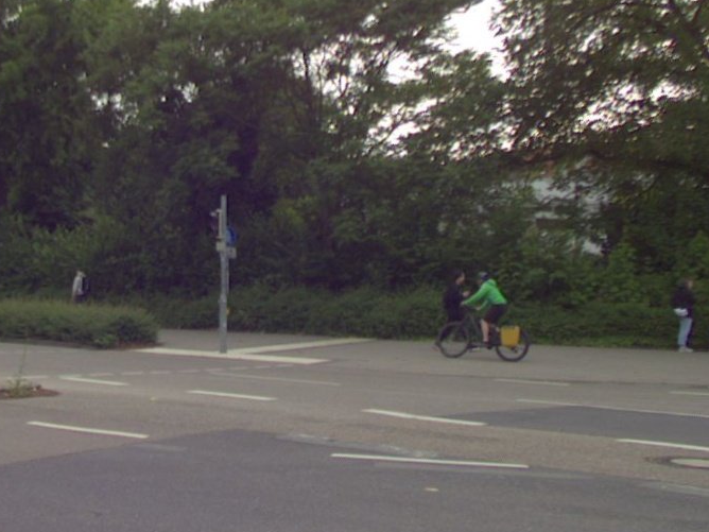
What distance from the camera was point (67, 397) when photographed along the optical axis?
1305 centimetres

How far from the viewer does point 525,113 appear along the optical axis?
3351 cm

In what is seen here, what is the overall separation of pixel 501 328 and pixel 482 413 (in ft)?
31.0

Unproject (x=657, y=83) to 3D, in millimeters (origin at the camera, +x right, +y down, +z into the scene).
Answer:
(7422, -4495, 28737)

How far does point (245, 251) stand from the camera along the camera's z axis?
32464 millimetres

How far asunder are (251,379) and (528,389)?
451 centimetres

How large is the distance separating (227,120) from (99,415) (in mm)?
23939

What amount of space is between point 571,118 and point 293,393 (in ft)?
65.9

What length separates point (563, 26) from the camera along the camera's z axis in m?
29.3

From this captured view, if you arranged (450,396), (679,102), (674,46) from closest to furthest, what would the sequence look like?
(450,396)
(679,102)
(674,46)

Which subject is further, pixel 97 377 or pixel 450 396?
pixel 97 377

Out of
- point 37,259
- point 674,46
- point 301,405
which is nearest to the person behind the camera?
point 301,405

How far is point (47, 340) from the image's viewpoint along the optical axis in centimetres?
2636

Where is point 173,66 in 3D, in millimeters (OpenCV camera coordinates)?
(-5233, -5614, 30198)

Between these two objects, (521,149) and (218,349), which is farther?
(521,149)

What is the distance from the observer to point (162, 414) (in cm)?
1110

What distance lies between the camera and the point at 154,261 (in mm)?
34655

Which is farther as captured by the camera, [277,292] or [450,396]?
[277,292]

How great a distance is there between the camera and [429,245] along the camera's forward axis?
29.7m

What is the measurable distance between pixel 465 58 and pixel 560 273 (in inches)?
480

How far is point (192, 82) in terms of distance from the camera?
31320 millimetres

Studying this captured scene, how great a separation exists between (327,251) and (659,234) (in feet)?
32.6

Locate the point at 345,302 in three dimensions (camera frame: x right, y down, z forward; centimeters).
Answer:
(-33, 95, 2895)
